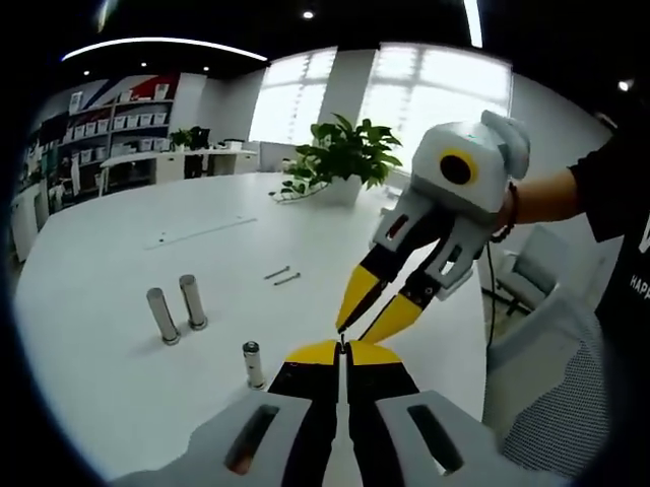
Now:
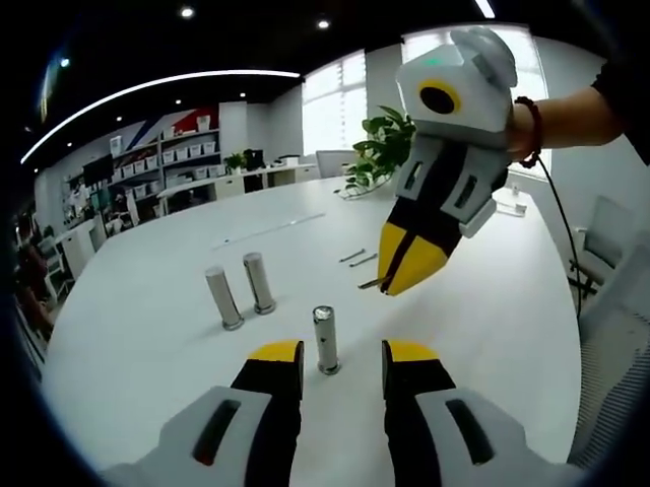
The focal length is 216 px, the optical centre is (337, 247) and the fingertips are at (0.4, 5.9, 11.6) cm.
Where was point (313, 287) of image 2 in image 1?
[242, 305]
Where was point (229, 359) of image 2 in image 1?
[170, 374]
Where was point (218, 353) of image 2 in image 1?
[158, 369]
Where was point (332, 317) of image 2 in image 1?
[258, 350]
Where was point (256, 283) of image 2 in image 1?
[190, 302]
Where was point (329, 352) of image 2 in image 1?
[256, 375]
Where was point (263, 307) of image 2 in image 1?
[196, 324]
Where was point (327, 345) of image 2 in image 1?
[254, 371]
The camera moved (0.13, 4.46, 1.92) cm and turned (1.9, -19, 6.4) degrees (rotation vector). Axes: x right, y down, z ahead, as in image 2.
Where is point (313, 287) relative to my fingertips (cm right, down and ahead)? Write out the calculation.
Same point in image 1: (242, 305)
Lens distortion: too large to triangulate
Estimated depth: about 26.4 cm
Right of the camera = (x - centre x) * depth / focal length = (313 - 337) * 26.4 / 216 = -2.9 cm
Down from the camera = (y - centre y) * depth / focal length = (287 - 247) * 26.4 / 216 = 4.9 cm
Offset = (right, down, depth) - fingertips = (-2.9, 4.9, 26.4) - (0.4, 5.9, 11.6) = (-3.3, -1.0, 14.8) cm
Between the fingers? no
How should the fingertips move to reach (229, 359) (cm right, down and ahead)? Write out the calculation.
Same point in image 1: (170, 374)
Lens distortion: too large to triangulate
Estimated depth: about 15.8 cm
Right of the camera: about -9.9 cm
Down from the camera: about 10.2 cm
Offset = (right, down, depth) - fingertips = (-9.9, 10.2, 15.8) - (0.4, 5.9, 11.6) = (-10.3, 4.3, 4.2) cm
Between the fingers? no
